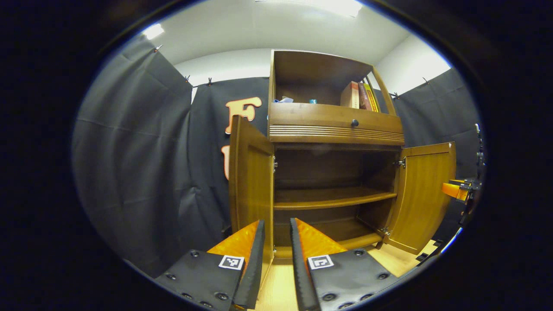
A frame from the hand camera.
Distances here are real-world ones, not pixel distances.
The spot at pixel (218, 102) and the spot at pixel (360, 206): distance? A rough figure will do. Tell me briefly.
That's roughly 141 cm.

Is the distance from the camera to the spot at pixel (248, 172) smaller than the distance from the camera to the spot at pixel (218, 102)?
Yes.

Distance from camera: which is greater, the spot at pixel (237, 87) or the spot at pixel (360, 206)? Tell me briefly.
I'd go with the spot at pixel (237, 87).

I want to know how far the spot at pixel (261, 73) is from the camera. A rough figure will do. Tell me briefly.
Maybe 114 cm.

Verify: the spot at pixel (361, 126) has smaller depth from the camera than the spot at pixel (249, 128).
No.

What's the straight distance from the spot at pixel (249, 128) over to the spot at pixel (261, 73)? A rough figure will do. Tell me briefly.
Approximately 132 cm.

